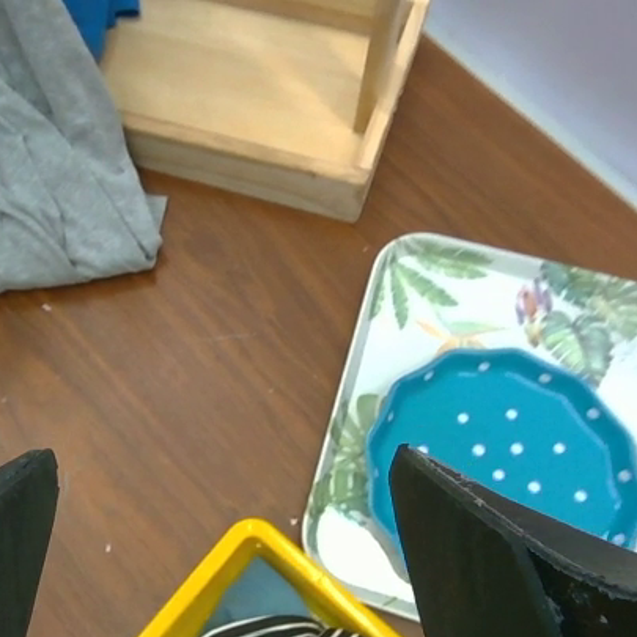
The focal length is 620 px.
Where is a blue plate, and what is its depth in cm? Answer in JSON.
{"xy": [510, 420], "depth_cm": 46.6}
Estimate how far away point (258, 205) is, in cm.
56.4
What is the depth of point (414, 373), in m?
0.47
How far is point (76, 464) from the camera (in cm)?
48.7
